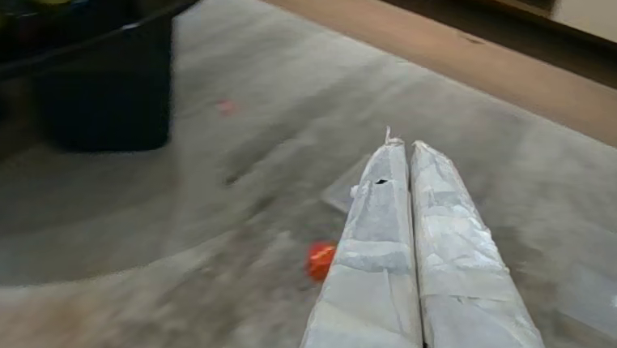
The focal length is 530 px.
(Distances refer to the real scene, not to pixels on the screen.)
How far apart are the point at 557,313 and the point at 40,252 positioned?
907 millimetres

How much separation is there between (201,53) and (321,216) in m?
0.690

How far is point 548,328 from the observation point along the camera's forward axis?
85.6cm

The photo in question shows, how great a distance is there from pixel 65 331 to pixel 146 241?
0.659ft

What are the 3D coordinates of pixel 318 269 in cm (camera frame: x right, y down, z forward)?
(1.8, 16.3, 89.0)

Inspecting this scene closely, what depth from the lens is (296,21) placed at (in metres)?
1.667

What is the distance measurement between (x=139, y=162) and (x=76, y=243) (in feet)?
0.761

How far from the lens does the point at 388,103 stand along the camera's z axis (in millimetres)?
1344

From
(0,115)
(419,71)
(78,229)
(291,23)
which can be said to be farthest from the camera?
(291,23)

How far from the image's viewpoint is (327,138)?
1225mm

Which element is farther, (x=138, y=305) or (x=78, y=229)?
(x=78, y=229)

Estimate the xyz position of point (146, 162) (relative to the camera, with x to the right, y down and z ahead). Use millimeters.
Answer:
(-336, -23, 1135)

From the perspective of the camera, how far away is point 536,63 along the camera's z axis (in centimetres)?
156.6

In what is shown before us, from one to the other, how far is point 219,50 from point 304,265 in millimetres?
794

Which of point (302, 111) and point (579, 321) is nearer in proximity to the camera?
point (579, 321)

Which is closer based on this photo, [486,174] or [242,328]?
[242,328]

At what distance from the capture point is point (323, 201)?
3.498 feet

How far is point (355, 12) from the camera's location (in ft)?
5.733

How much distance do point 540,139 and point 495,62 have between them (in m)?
0.391

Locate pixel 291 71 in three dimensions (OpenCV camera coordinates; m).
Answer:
(-0.043, -0.275, 1.436)

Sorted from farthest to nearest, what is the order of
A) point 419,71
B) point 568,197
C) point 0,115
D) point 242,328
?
point 419,71
point 0,115
point 568,197
point 242,328

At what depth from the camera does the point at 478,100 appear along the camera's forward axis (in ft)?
4.534

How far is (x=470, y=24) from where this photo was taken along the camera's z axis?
174.3cm
